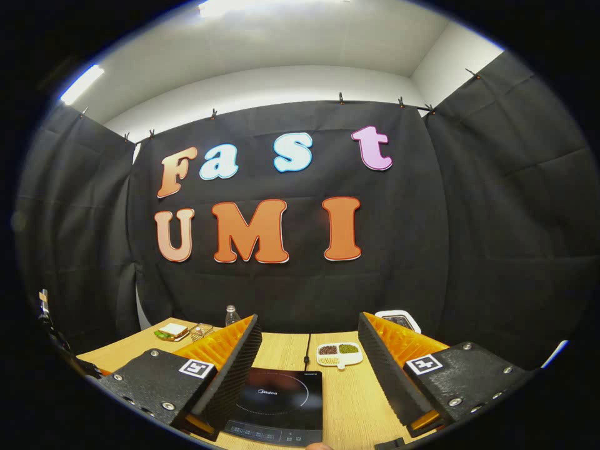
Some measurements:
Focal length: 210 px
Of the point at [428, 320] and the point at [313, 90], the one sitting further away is the point at [313, 90].
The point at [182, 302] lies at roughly 86.5 cm from the camera.
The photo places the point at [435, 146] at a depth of 85.5 cm.
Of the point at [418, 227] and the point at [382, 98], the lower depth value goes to the point at [418, 227].
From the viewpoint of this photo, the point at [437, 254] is 77.5 cm away.
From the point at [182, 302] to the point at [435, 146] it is 171.7 cm.
